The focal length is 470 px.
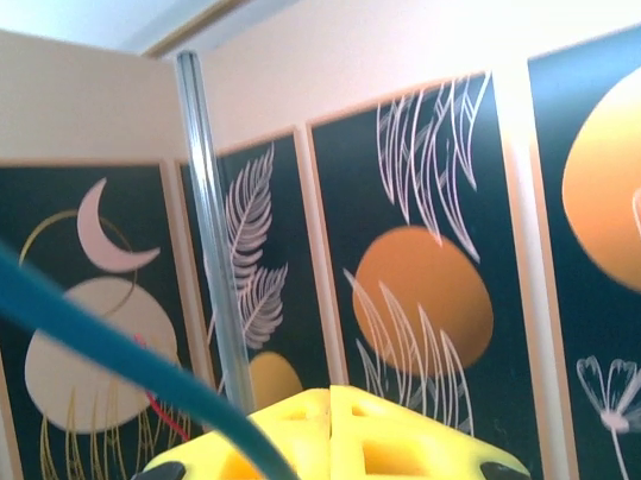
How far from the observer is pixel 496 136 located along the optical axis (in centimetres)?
59.7

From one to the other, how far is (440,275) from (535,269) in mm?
131

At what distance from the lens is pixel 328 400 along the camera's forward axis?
8.4cm

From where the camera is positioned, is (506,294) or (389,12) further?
(389,12)

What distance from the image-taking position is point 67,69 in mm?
775

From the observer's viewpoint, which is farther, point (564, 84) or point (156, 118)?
point (156, 118)

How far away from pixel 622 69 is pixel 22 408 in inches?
35.56

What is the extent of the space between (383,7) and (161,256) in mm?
574

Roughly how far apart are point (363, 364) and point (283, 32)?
1.894 ft

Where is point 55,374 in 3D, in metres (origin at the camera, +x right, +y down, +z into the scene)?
(-0.414, 0.211, 0.728)

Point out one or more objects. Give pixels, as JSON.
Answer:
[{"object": "dark blue cable", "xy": [83, 330]}]

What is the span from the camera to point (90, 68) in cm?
80.6

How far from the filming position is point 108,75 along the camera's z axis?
82.9cm

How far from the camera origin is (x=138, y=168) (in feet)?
2.821

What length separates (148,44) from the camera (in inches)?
117.50

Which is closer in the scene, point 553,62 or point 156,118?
point 553,62

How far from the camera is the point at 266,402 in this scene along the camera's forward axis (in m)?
0.955

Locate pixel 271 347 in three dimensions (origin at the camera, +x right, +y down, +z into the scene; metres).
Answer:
(-0.096, 0.211, 0.922)
